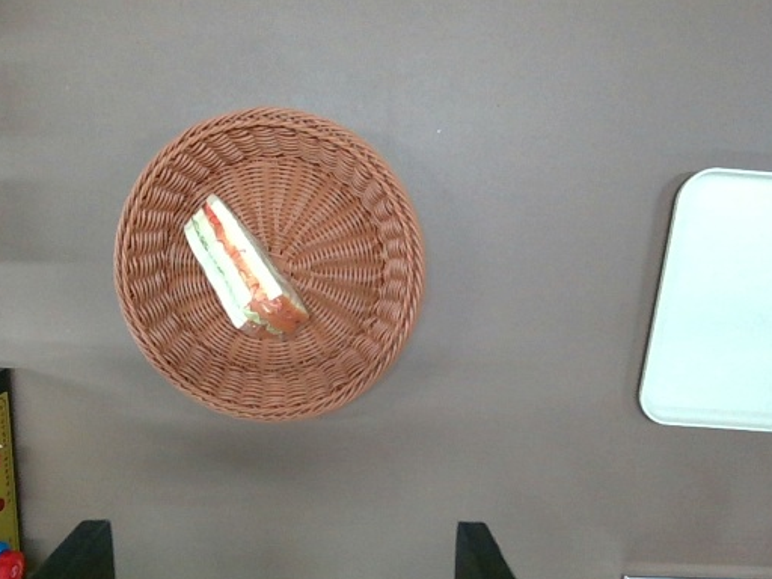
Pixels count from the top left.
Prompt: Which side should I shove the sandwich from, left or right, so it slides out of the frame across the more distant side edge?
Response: Left

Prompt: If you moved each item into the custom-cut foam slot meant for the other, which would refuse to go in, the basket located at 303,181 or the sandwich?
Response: The basket

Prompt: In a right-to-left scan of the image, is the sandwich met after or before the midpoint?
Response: After

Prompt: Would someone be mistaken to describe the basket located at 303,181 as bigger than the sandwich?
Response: No

